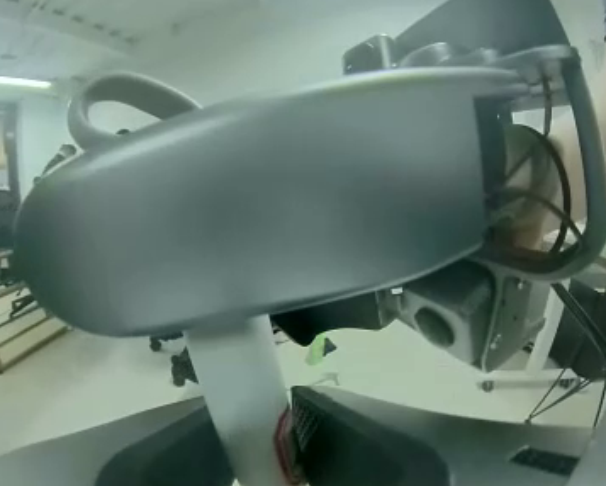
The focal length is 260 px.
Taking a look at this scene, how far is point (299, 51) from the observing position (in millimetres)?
1962

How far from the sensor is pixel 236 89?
2.157 m

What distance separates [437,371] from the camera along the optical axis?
1227mm

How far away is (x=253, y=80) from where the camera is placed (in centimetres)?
210.7

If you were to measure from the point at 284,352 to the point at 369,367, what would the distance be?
48.1cm

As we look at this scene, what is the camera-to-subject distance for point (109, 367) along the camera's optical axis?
1096 mm

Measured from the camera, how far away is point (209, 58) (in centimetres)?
215.7

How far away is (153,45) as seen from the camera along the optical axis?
89.44 inches

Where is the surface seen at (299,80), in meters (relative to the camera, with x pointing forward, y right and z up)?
(2.016, 0.004, 1.391)

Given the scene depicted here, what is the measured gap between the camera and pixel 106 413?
2.620 ft

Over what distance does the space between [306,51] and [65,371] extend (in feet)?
9.591

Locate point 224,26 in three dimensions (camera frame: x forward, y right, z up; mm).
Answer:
(2056, -695, 2182)

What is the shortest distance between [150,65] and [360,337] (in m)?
3.490

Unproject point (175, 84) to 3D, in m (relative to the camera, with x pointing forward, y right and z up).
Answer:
(2.293, -1.302, 1.734)

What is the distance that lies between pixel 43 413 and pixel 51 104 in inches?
164.07

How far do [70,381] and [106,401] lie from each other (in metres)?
0.307

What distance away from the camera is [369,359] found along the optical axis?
135.2 cm
